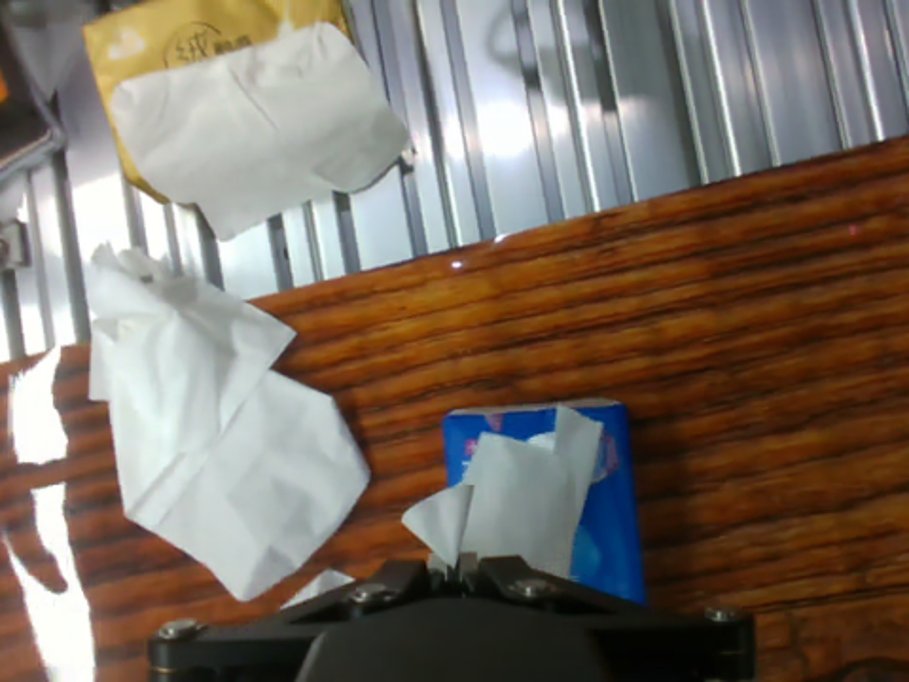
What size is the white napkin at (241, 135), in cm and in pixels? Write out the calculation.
Real span ≈ 12.8 cm
Opposite edges: (142, 173), (377, 83)
Apparent span = √((377 - 142)² + (173 - 83)²) = 252 px
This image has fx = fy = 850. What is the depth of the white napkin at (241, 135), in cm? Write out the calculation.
Distance from the camera = focal length · real span / apparent span = 850 · 12.8 / 252 = 43.2 cm
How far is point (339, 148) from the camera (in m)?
0.451
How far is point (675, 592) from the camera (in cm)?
46.0
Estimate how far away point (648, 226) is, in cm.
47.4
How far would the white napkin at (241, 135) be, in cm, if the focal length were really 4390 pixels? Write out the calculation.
Distance from the camera = focal length · real span / apparent span = 4390 · 12.8 / 252 = 223.0 cm
